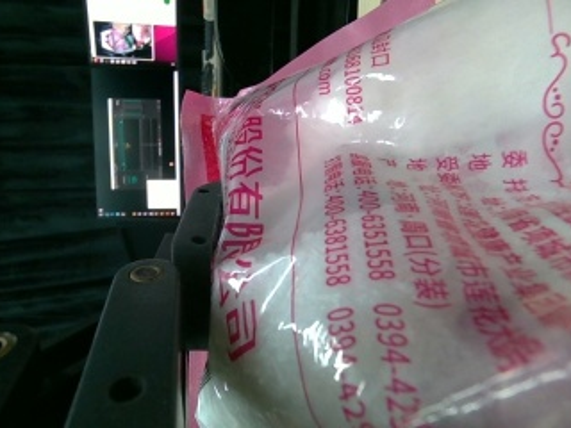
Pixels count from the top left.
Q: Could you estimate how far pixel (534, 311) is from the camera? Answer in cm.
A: It's roughly 7.3 cm from the lens.
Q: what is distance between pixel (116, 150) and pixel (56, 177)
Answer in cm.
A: Around 64.4 cm.
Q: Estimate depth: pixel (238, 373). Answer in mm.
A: Around 76 mm.
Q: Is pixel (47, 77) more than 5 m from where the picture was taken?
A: No.
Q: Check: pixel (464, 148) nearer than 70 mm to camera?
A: No.
